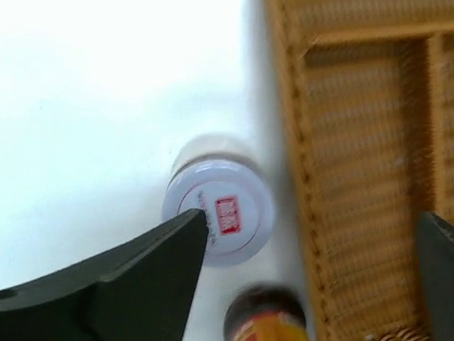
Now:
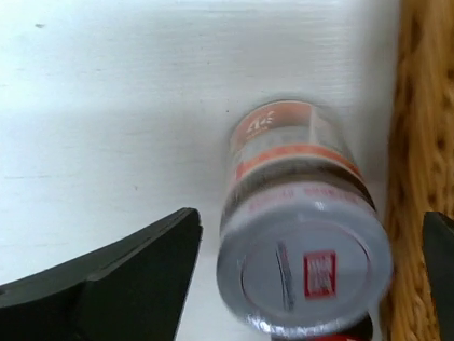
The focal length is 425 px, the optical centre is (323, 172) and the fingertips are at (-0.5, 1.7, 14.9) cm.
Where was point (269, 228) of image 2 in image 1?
[191, 183]
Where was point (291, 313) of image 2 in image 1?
[214, 248]
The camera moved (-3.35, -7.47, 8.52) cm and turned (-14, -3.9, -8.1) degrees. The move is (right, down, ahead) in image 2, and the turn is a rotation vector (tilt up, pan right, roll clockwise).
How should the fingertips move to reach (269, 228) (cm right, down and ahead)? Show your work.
Same point in image 1: (191, 183)
Lens distortion: small
Corrected for the turn = (191, 183) rotated by (14, 3.9, 8.1) degrees = (226, 62)
Parallax in y = 62 - 228 = -166 px
Pixels from centre = 62 - 172 = -110 px
Depth = (focal length · move down - pixels from centre · move ahead) / parallax = (425 · (-7.47) - (-110) · 8.52) / (-166) = (-3174.75 - (-937.2)) / (-166) = -2237.55 / (-166) = 13.5 cm
Right of the camera = (x - centre x) · depth / focal length = (269 - 323) · 13.5 / 425 = -1.7 cm
Down from the camera = (y - centre y) · depth / focal length = (228 - 172) · 13.5 / 425 = 1.8 cm
Offset = (right, down, depth) - fingertips = (-1.7, 1.8, 13.5) - (-0.5, 1.7, 14.9) = (-1.2, 0.1, -1.4) cm
Between the fingers? maybe
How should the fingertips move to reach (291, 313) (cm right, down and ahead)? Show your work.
Same point in image 1: (214, 248)
Lens distortion: small
Corrected for the turn = (214, 248) rotated by (14, 3.9, 8.1) degrees = (243, 130)
Parallax in y = 130 - 313 = -183 px
Pixels from centre = 130 - 172 = -42 px
Depth = (focal length · move down - pixels from centre · move ahead) / parallax = (425 · (-7.47) - (-42) · 8.52) / (-183) = (-3174.75 - (-357.84)) / (-183) = -2816.91 / (-183) = 15.4 cm
Right of the camera = (x - centre x) · depth / focal length = (291 - 323) · 15.4 / 425 = -1.2 cm
Down from the camera = (y - centre y) · depth / focal length = (313 - 172) · 15.4 / 425 = 5.1 cm
Offset = (right, down, depth) - fingertips = (-1.2, 5.1, 15.4) - (-0.5, 1.7, 14.9) = (-0.7, 3.4, 0.5) cm
Between the fingers? no
